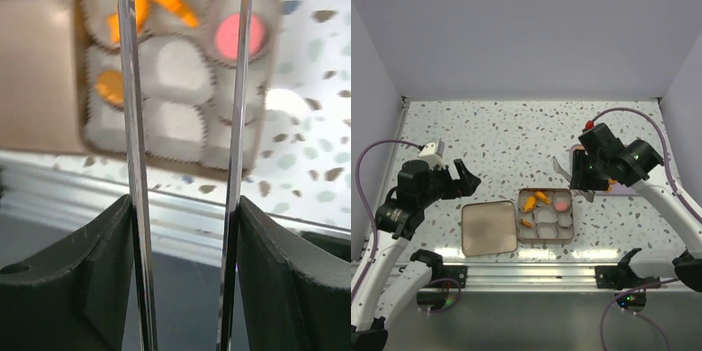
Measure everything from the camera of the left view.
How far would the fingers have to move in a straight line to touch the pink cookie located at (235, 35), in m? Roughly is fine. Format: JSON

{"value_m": 0.22}

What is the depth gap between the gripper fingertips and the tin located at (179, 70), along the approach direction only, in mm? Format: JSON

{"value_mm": 209}

